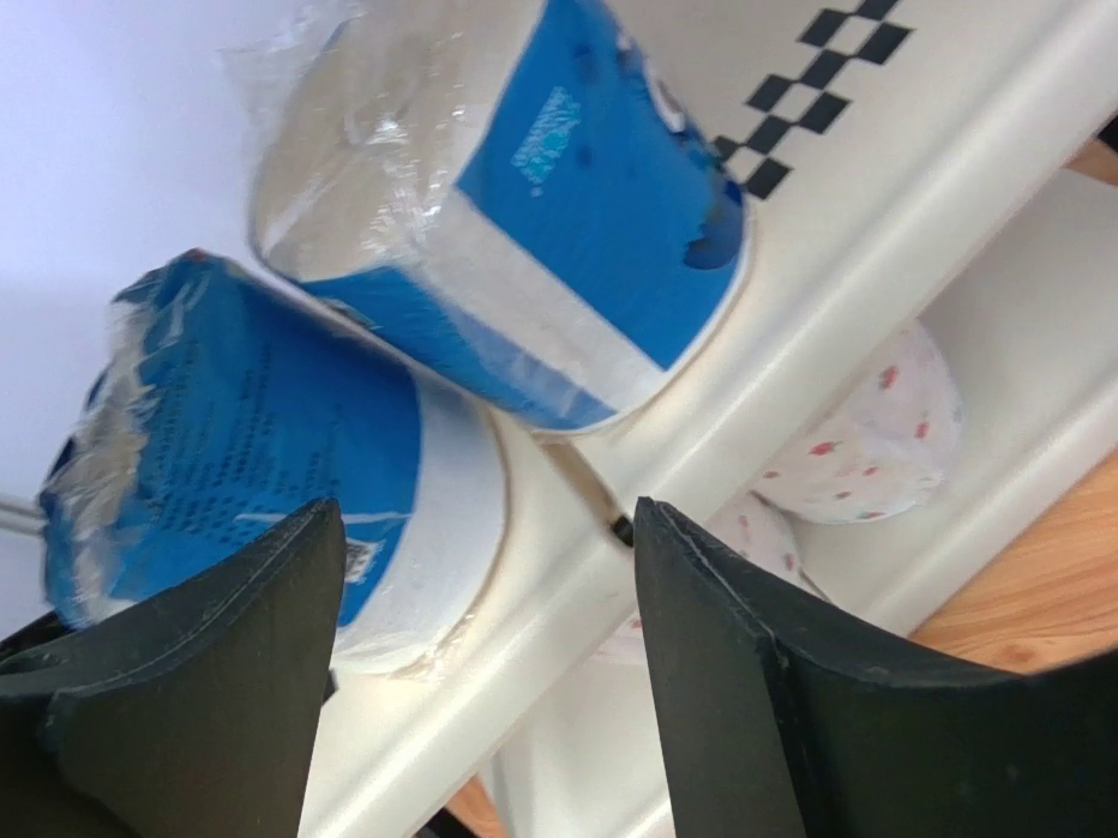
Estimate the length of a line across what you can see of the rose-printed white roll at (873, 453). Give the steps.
Real span ≈ 8.5 cm
Endpoints: (810, 519), (949, 375)
Span in pixels = √((949 - 810)² + (519 - 375)²) = 200 px
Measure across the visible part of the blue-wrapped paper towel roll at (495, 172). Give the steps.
Real span ≈ 11.6 cm
Endpoints: (317, 57), (718, 316)
Span in pixels = √((718 - 317)² + (316 - 57)²) = 477 px
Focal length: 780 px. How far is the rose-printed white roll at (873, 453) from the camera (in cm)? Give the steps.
Depth = focal length · real span / span in pixels = 780 · 8.5 / 200 = 33.1 cm
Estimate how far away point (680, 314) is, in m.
0.19
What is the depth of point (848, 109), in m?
0.22
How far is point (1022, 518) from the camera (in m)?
0.34
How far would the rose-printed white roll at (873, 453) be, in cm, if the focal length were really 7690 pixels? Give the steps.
Depth = focal length · real span / span in pixels = 7690 · 8.5 / 200 = 326.8 cm
